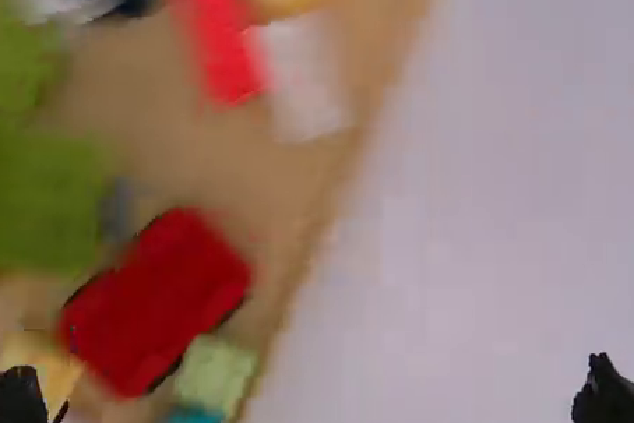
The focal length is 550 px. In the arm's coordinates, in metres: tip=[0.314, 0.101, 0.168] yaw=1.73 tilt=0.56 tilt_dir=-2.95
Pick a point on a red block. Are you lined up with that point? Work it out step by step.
Red block: at (214, 11)
Where the gripper would land: (314, 302)
Error right in the picture: about -0.052 m
Error up in the picture: about 0.152 m
Picture right, in the arm's axes = (cos(yaw), sin(yaw)) = (cos(1.73), sin(1.73)) = (-0.159, 0.987)
Picture up, in the arm's axes = (-sin(yaw), cos(yaw)) = (-0.987, -0.159)
Move = error right * picture right + error up * picture up = -0.052 * (-0.159, 0.987) + 0.152 * (-0.987, -0.159) = (-0.142, -0.075) m
Goal = tip + move = (0.314, 0.101) + (-0.142, -0.075) = (0.172, 0.026) m
Distance to move = sqrt((-0.142)^2 + (-0.075)^2) = 0.161 m
Lined up (within 0.02 m)? 0.161 >= 0.02, so no
